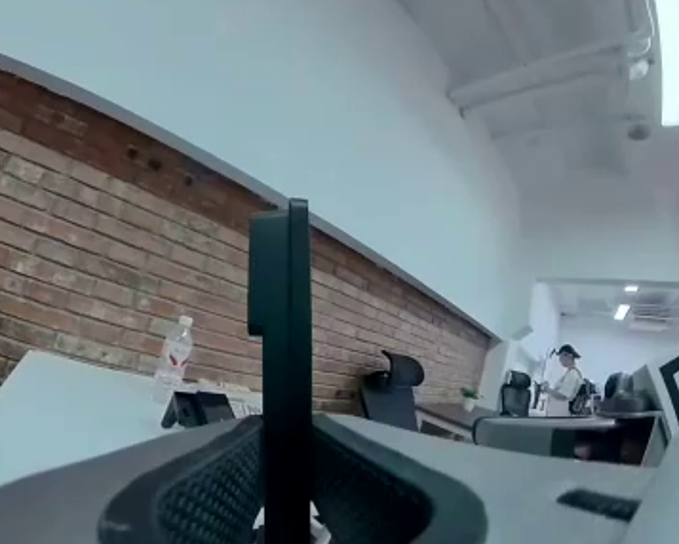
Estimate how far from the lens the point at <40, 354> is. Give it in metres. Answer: 0.485 metres
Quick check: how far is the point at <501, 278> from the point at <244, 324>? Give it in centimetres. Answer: 244.9 centimetres
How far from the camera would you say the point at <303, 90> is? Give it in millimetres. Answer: 961 millimetres
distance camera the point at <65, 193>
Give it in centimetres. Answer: 54.7 centimetres
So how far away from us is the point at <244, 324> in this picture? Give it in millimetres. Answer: 954 millimetres
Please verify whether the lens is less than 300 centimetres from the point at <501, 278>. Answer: yep
